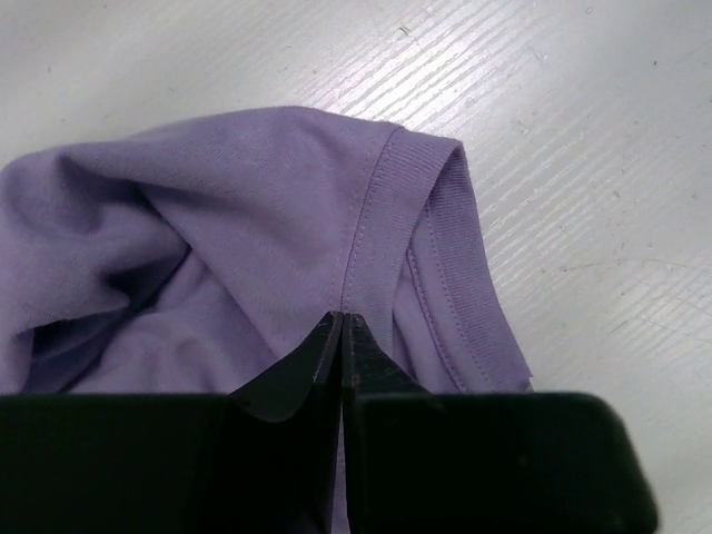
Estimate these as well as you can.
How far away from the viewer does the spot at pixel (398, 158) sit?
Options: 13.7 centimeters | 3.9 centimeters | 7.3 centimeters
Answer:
13.7 centimeters
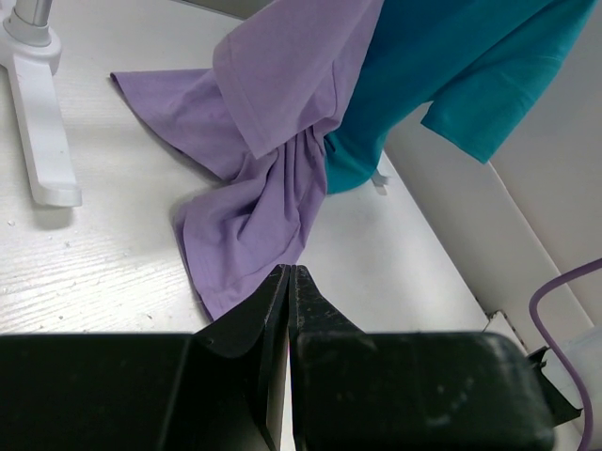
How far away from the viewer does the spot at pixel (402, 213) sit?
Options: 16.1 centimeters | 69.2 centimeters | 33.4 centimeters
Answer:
69.2 centimeters
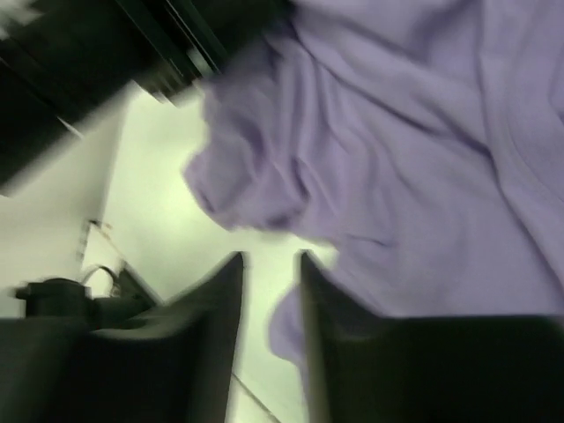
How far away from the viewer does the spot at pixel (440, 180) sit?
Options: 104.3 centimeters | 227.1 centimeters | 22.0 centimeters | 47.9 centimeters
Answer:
22.0 centimeters
